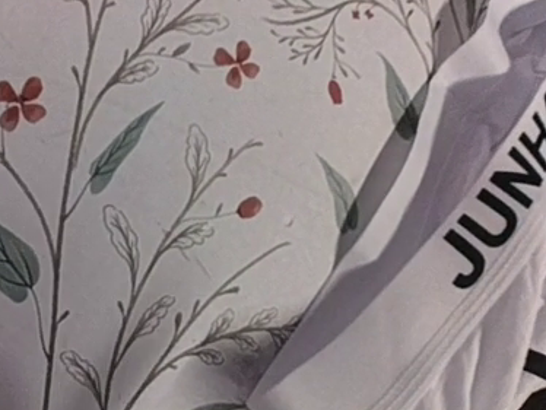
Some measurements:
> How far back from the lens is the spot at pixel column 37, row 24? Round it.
11 centimetres.
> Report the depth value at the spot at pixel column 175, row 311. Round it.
13 centimetres.
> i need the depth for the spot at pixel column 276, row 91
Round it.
15 centimetres.
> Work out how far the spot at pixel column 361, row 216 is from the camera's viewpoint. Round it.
16 centimetres.
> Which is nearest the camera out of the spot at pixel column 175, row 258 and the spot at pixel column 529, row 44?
The spot at pixel column 175, row 258.
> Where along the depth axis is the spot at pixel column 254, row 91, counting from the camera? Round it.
14 centimetres.
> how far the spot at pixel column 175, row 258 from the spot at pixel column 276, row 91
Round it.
6 centimetres.
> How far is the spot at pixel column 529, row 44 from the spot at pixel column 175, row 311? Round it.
19 centimetres.
